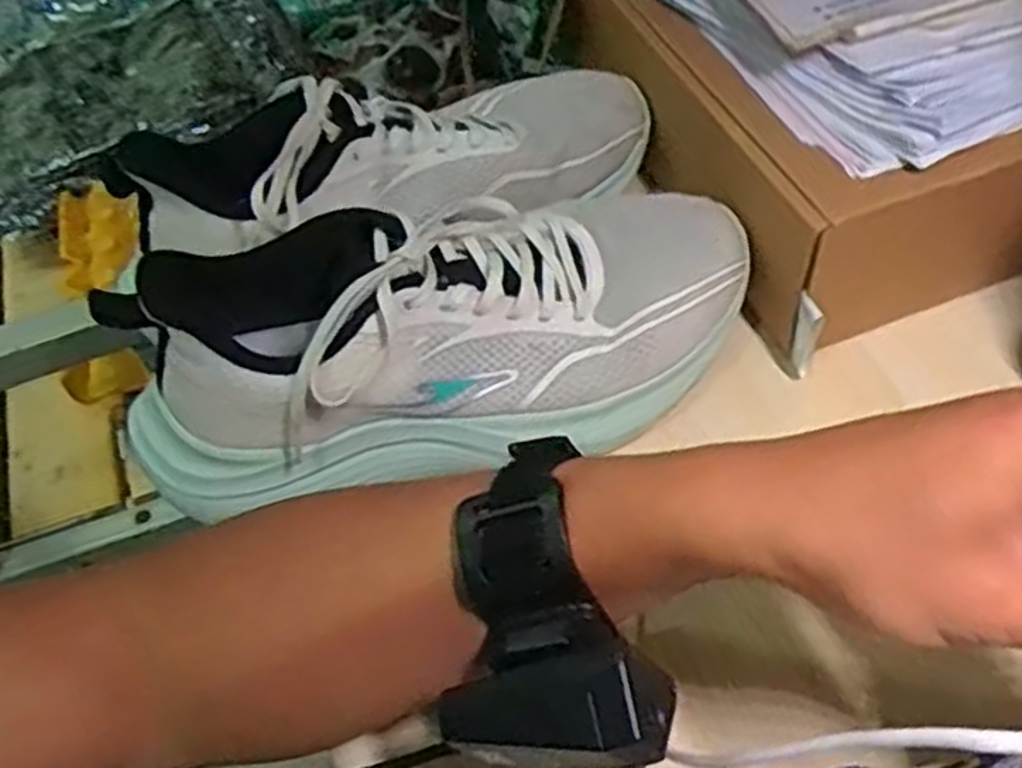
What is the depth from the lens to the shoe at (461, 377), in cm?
39.8
